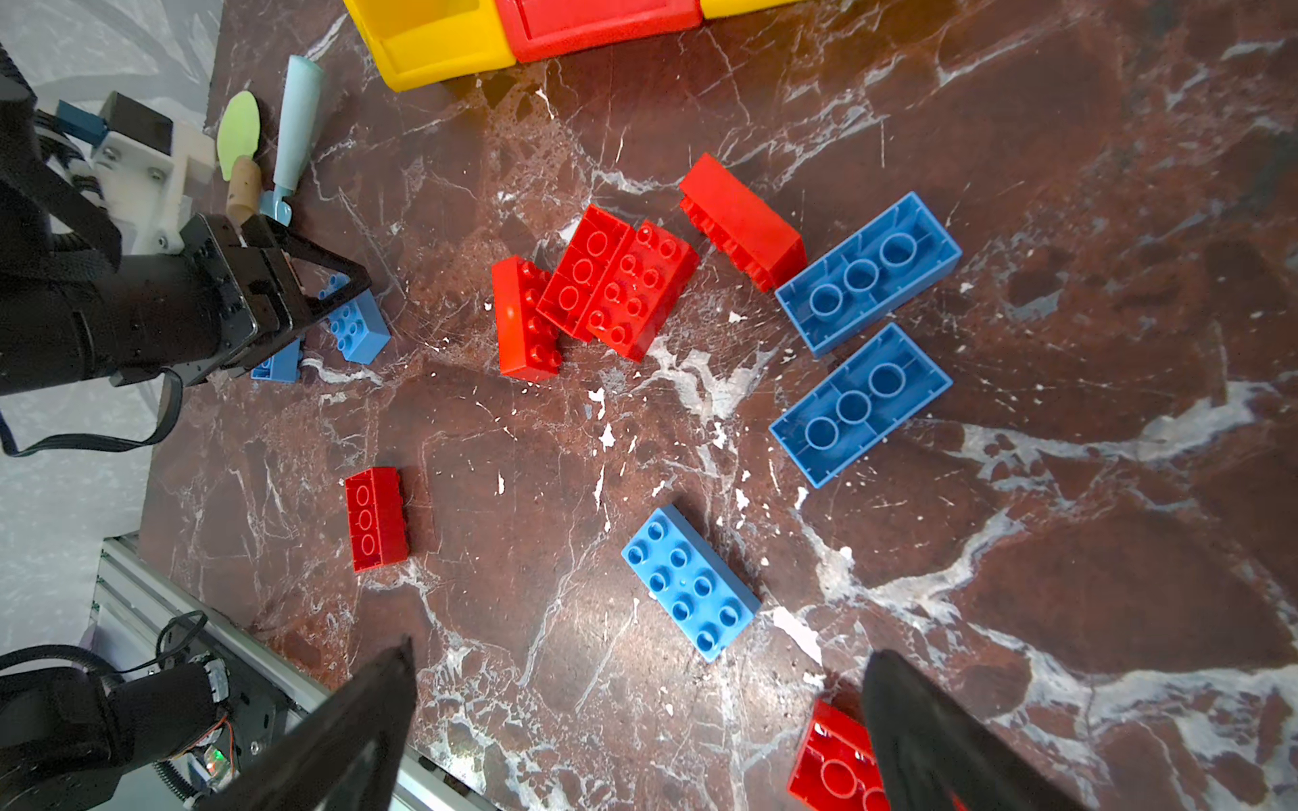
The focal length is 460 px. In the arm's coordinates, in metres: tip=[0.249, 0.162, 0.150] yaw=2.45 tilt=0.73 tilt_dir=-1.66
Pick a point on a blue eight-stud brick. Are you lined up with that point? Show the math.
Blue eight-stud brick: at (691, 582)
Going straight down, the gripper lands at: (766, 554)
Error right in the image ≈ -0.032 m
Error up in the image ≈ -0.012 m
Image right, in the arm's axes = (cos(yaw), sin(yaw)) = (cos(2.45), sin(2.45)) = (-0.770, 0.638)
Image up, in the arm's axes = (-sin(yaw), cos(yaw)) = (-0.638, -0.770)
Move = error right × image right + error up × image up = -0.032 × (-0.770, 0.638) + (-0.012) × (-0.638, -0.770) = (0.032, -0.011) m
Goal = tip + move = (0.249, 0.162) + (0.032, -0.011) = (0.281, 0.151) m
Length of the move = √(0.032² + (-0.011)²) = 0.034 m
Lined up (within 0.02 m)? 0.034 ≥ 0.02, so no
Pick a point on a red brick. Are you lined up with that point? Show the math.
Red brick: at (836, 765)
Going straight down, the gripper lands at: (766, 554)
Error right in the image ≈ 0.029 m
Error up in the image ≈ -0.073 m
Image right, in the arm's axes = (cos(yaw), sin(yaw)) = (cos(2.45), sin(2.45)) = (-0.770, 0.638)
Image up, in the arm's axes = (-sin(yaw), cos(yaw)) = (-0.638, -0.770)
Move = error right × image right + error up × image up = 0.029 × (-0.770, 0.638) + (-0.073) × (-0.638, -0.770) = (0.024, 0.075) m
Goal = tip + move = (0.249, 0.162) + (0.024, 0.075) = (0.273, 0.237) m
Length of the move = √(0.024² + 0.075²) = 0.079 m
Lined up (within 0.02 m)? 0.079 ≥ 0.02, so no
